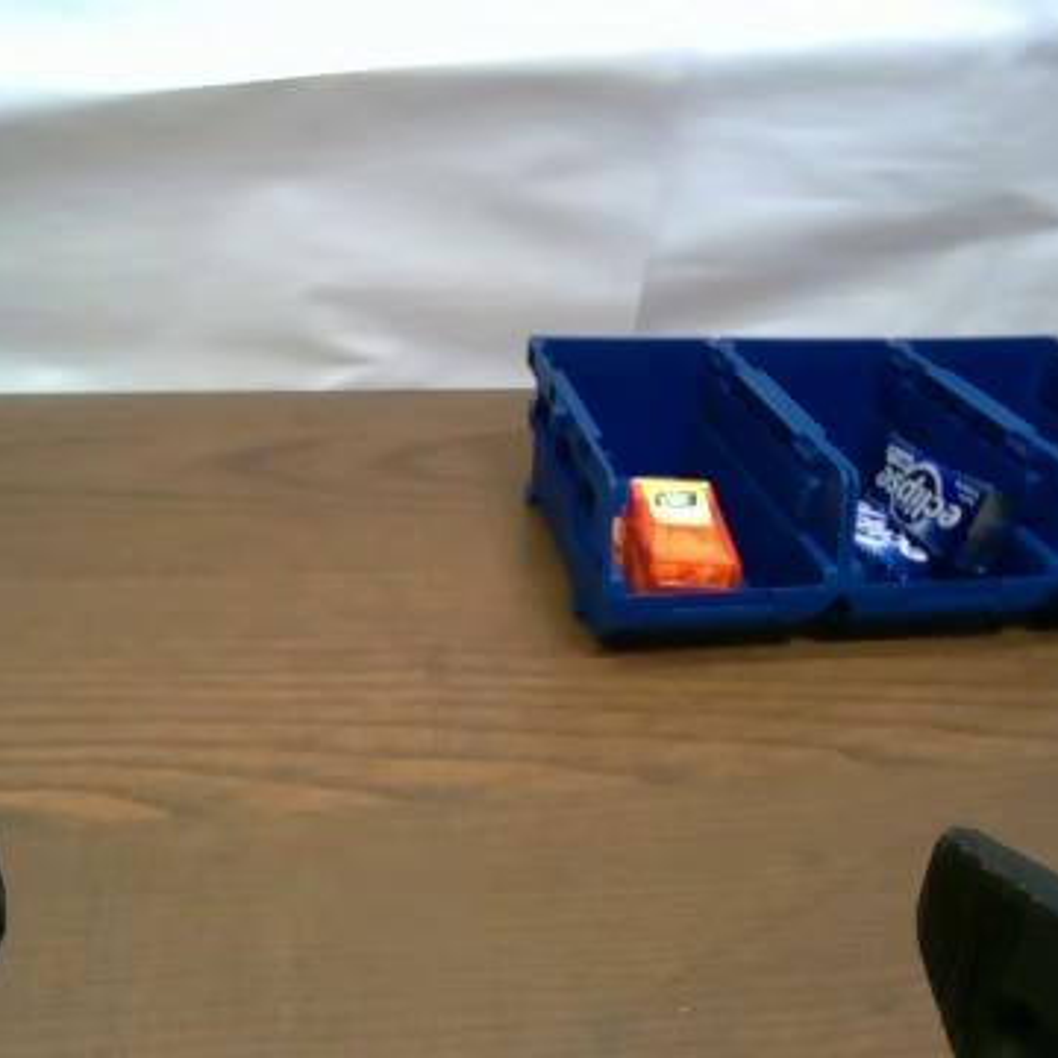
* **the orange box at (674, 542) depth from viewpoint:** 39.0cm
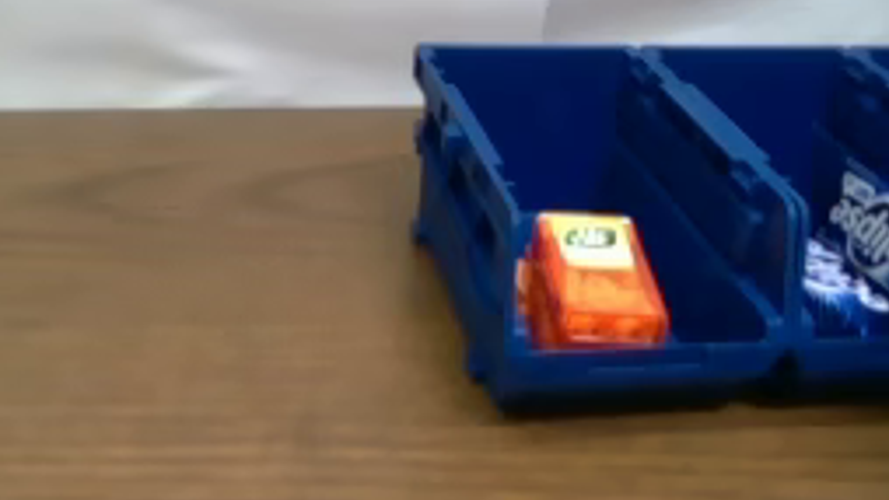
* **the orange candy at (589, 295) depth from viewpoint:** 38.9cm
